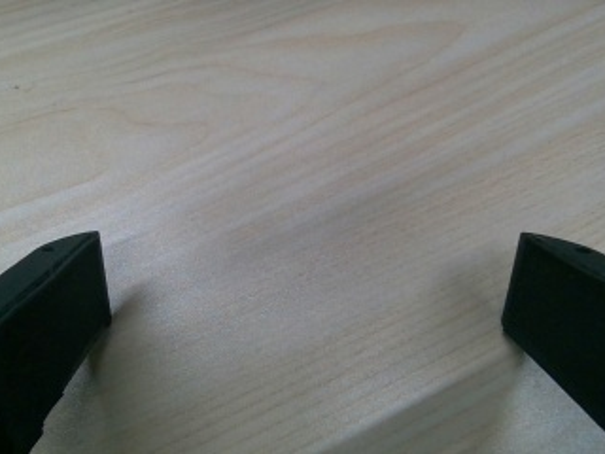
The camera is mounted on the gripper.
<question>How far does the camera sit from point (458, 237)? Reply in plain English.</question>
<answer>11.0 cm, roughly.</answer>
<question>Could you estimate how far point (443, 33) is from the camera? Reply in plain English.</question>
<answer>It's about 14.4 cm away.</answer>
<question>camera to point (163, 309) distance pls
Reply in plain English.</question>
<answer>Point (163, 309) sits about 9.6 cm away.</answer>
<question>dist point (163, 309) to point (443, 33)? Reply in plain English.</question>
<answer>About 12.7 cm apart.</answer>
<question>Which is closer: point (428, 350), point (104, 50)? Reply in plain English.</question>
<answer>That's point (428, 350).</answer>
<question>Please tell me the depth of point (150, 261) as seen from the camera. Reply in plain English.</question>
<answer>Looks like 10.1 cm.</answer>
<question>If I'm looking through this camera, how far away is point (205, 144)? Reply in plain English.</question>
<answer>I'd estimate 11.8 cm.</answer>
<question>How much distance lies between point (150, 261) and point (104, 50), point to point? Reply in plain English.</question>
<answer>Roughly 8.0 cm in a straight line.</answer>
